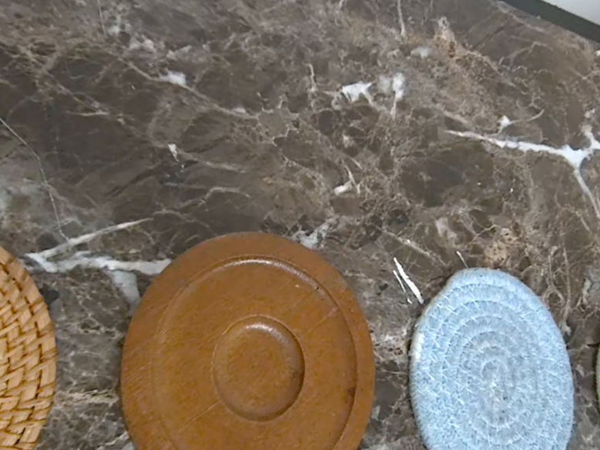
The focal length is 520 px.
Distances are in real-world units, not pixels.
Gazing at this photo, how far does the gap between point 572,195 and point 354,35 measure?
6.64 inches

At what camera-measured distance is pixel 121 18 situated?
0.816 ft

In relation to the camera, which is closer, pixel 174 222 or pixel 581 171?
pixel 174 222

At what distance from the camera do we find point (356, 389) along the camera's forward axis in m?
0.230

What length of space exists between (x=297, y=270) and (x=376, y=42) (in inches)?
5.59

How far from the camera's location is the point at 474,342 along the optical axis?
26.6 cm

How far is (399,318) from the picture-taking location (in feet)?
0.854

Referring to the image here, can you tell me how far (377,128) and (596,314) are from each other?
17.3cm

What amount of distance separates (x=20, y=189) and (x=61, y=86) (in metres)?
0.046

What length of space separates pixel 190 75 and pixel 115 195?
0.066 metres

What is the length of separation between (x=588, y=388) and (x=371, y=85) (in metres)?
0.205

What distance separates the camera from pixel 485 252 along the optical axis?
0.961ft

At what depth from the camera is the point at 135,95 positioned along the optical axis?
24.0 centimetres

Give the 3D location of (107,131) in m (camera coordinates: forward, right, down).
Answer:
(0.231, -0.082, -0.037)

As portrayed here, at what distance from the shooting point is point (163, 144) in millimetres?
239

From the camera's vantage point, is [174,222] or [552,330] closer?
[174,222]

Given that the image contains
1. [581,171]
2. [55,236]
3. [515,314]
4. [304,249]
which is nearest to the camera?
[55,236]

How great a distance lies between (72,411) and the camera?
0.196 m

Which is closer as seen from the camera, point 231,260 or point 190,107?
point 231,260

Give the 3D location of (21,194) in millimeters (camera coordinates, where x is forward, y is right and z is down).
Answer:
(211, -109, -11)

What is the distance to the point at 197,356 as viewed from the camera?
210 millimetres

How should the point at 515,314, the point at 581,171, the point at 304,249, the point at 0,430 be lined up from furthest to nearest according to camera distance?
1. the point at 581,171
2. the point at 515,314
3. the point at 304,249
4. the point at 0,430

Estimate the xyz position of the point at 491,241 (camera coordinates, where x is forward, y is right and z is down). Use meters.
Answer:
(0.297, 0.110, 0.010)
